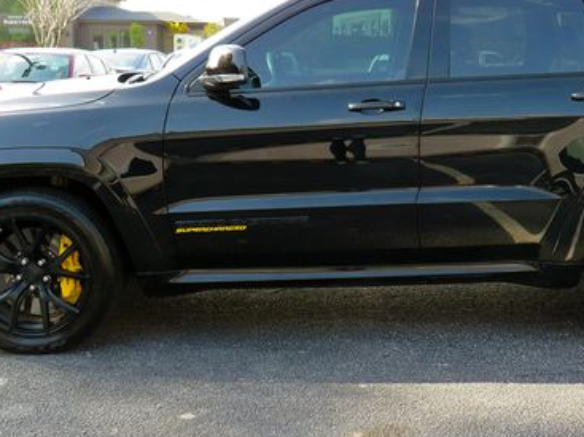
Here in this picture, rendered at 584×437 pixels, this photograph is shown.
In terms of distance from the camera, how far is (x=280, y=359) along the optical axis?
4182 millimetres

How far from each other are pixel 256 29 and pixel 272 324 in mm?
1623

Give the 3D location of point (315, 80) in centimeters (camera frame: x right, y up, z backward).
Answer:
(12, 69, -415)

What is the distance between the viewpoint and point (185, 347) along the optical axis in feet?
14.5

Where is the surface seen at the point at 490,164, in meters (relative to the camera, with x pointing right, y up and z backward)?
(0.97, 0.27, -4.05)

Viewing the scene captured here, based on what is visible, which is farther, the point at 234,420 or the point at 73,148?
the point at 73,148

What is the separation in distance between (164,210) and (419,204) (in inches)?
49.0

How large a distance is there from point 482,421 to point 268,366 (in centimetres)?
114

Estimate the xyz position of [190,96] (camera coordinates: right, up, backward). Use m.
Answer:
(-0.49, 0.60, -4.14)

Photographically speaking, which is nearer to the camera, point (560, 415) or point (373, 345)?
point (560, 415)

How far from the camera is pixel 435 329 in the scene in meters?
4.55

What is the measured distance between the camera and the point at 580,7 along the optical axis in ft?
13.6

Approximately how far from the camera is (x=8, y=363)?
4.25 metres

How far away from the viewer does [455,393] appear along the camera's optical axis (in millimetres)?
3704

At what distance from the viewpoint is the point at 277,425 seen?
11.3 ft

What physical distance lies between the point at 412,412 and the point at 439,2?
6.64ft

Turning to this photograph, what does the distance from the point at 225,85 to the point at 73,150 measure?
2.61 feet

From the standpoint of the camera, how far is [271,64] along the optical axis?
4.19m

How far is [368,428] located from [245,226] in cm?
121

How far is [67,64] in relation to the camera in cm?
1237
